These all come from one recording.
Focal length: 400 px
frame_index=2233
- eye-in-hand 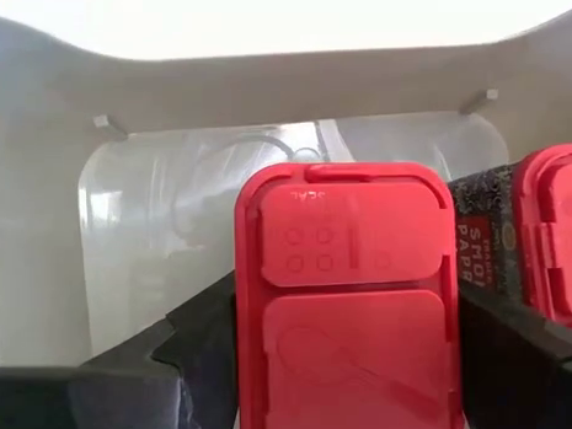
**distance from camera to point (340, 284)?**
3.2 inches

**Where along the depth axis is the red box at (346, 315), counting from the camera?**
3.2 inches

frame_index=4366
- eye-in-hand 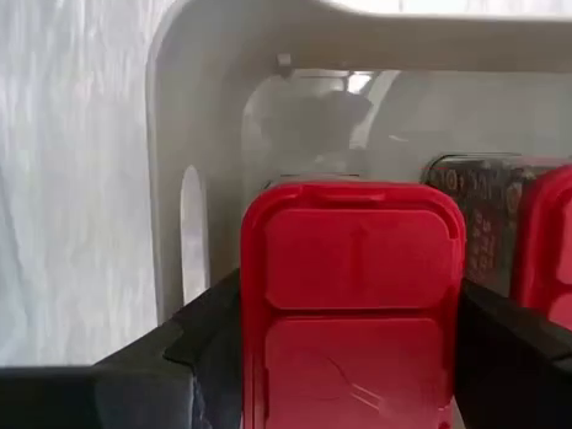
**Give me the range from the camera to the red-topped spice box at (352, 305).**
3.0 inches

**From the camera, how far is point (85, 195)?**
6.5 inches

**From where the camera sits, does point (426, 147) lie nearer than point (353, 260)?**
no

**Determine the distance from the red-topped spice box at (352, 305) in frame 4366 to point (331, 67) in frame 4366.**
4.2 inches

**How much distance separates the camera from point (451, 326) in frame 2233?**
3.2 inches

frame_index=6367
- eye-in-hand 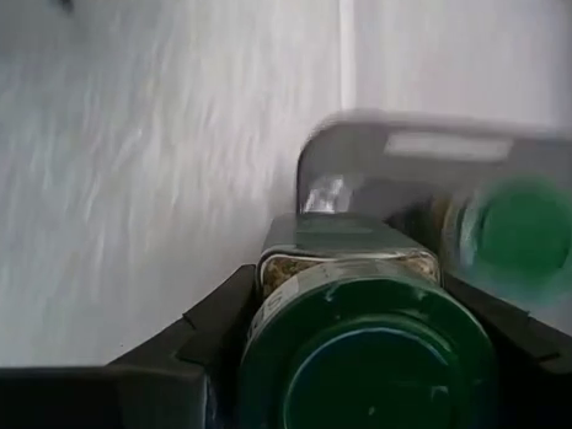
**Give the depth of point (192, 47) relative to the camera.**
9.4 inches

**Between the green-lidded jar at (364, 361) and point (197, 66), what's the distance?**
8.5 inches

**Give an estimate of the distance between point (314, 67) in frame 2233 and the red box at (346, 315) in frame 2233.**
2.9 inches

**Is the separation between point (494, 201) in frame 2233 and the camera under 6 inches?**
yes

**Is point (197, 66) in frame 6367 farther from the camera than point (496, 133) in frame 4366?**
yes

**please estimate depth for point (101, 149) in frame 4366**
6.4 inches

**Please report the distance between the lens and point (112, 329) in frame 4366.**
6.9 inches

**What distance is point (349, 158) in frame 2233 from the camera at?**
6.7 inches

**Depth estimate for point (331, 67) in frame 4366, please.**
6.0 inches

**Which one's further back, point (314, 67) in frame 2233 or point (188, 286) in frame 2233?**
point (188, 286) in frame 2233

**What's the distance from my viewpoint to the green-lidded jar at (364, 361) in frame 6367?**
2.5 inches

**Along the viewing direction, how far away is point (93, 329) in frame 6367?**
8.8 inches

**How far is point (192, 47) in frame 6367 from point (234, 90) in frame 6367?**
1.4 inches

